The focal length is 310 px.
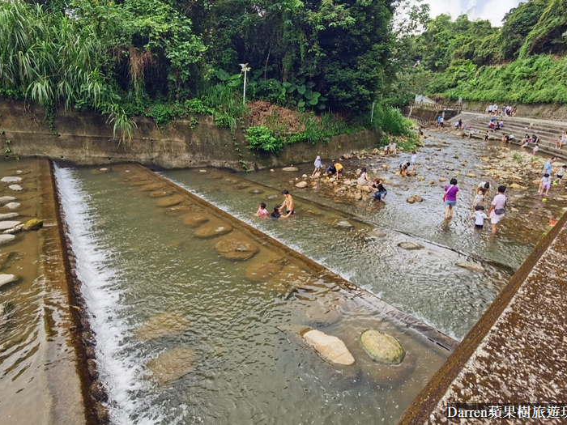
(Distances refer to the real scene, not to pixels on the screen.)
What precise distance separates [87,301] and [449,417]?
4.69m

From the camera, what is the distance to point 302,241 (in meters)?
7.38

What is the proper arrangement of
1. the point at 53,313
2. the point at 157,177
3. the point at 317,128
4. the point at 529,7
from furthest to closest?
1. the point at 529,7
2. the point at 317,128
3. the point at 157,177
4. the point at 53,313

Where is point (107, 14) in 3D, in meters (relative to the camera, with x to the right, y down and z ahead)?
(-6.59, -7.43, 11.69)

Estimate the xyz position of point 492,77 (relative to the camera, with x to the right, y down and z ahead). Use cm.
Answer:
(2221, -1441, 3337)

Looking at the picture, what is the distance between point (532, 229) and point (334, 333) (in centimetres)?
734

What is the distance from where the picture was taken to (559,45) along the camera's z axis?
2707 cm

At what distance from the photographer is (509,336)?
2264 millimetres

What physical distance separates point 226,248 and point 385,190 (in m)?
6.68

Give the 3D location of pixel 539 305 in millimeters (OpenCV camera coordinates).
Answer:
(2133, 777, 2617)

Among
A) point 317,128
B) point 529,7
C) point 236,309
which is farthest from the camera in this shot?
point 529,7

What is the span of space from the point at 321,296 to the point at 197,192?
7.22m

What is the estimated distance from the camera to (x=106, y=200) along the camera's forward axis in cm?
877

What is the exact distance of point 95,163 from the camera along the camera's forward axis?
12317 millimetres

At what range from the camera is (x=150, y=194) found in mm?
9256

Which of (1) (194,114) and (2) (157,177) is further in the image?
(1) (194,114)

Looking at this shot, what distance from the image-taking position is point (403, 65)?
19.4 m

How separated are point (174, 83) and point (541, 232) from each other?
14152 mm

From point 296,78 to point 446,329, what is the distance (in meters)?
15.3

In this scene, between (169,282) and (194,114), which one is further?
(194,114)

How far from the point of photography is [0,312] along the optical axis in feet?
12.3

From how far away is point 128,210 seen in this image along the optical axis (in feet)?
26.4
